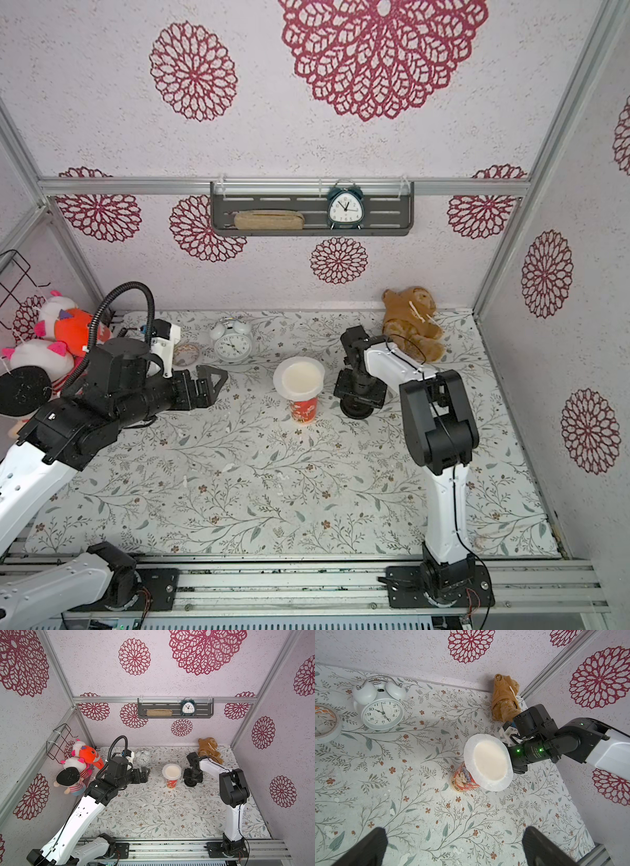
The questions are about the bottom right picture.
The gripper needs to line up with the tape roll near column 315, row 723; what side-to-side move does that take in inches? Answer: 13.5 inches to the left
After a 20 inches push forward along its pointing axis, is the end effector still shy of the tape roll near column 315, row 723? Reply YES or NO. Answer: NO
